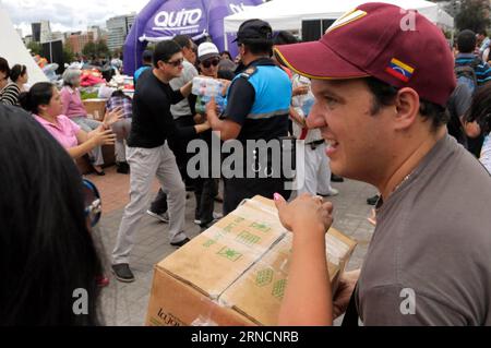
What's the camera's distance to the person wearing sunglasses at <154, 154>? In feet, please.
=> 16.4 ft
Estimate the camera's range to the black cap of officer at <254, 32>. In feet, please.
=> 14.5 ft
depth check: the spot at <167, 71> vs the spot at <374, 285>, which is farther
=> the spot at <167, 71>
